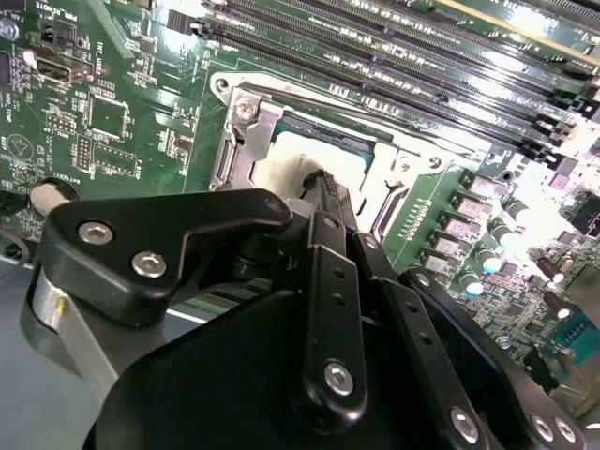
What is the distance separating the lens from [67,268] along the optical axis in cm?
6.9

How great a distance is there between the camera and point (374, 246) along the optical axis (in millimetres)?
129

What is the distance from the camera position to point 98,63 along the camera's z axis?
15.2 cm

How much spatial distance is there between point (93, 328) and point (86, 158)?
13.0cm

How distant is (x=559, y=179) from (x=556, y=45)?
2.16 inches

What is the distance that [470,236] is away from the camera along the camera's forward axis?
0.174 metres

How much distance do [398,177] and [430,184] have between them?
0.054 feet

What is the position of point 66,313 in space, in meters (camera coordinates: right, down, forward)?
(-0.046, 0.018, 0.072)

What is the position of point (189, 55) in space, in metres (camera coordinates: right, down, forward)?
(-0.044, -0.066, 0.147)

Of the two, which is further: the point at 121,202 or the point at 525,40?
the point at 525,40

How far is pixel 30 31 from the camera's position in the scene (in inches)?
5.84

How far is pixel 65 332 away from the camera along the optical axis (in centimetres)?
7.4

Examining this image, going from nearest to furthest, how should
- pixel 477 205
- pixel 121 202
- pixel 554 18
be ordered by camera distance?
pixel 121 202, pixel 554 18, pixel 477 205

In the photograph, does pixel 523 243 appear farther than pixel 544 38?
Yes

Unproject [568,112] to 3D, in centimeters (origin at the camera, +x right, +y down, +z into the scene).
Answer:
(10.0, -4.0, 13.6)

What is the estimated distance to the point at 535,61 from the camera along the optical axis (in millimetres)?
136

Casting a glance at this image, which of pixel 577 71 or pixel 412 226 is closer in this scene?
pixel 577 71

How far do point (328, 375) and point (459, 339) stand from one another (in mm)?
57

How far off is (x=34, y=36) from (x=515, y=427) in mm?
208

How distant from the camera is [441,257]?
0.174 metres

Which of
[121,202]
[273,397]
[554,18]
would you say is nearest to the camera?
[273,397]

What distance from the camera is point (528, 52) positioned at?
0.135 meters

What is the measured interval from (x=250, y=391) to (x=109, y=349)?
2.7 centimetres
